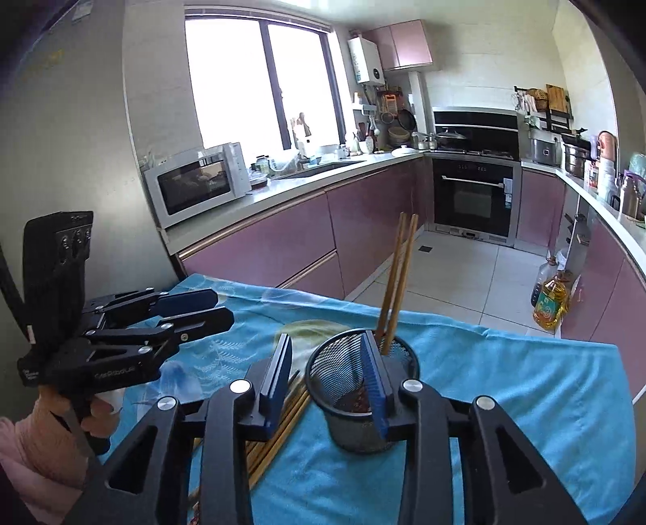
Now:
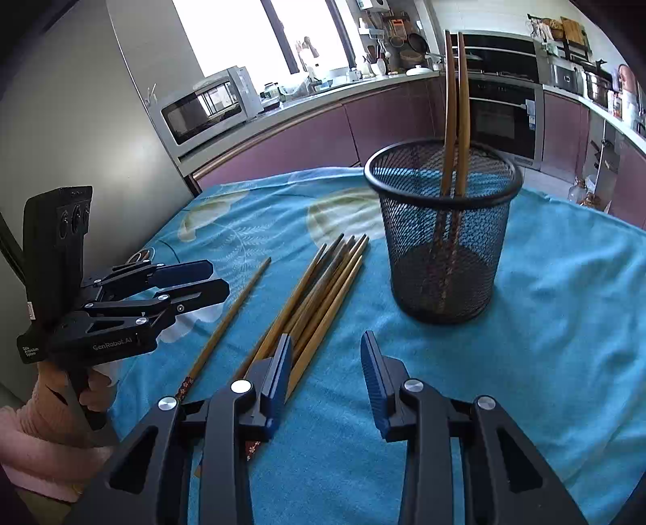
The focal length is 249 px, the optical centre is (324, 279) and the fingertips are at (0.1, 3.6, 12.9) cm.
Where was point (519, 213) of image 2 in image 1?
[449, 356]
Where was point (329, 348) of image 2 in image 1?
[280, 461]
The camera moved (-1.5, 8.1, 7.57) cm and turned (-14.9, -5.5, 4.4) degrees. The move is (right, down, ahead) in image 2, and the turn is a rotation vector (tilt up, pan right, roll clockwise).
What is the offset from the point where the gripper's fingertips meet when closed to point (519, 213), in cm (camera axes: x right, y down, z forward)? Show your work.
Same point in image 1: (449, 356)
Lens distortion: too large to triangulate
Depth by eye ≈ 19.4 cm
Right of the camera ≈ 20.4 cm
Down from the camera ≈ -7.0 cm
Offset = (right, down, depth) − fingertips = (20.4, -7.0, 19.4) − (0.1, 3.6, 12.9) = (20.3, -10.6, 6.5) cm
Would closing now pinch that exact spot? no
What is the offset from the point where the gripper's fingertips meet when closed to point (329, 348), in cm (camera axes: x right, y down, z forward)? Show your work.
Same point in image 1: (280, 461)
Lens distortion: too large to triangulate
Depth by eye ≈ 17.0 cm
Right of the camera ≈ 0.3 cm
Down from the camera ≈ 4.9 cm
Offset = (right, down, depth) − fingertips = (0.3, 4.9, 17.0) − (0.1, 3.6, 12.9) = (0.2, 1.3, 4.1) cm
Would closing now pinch that exact spot? no
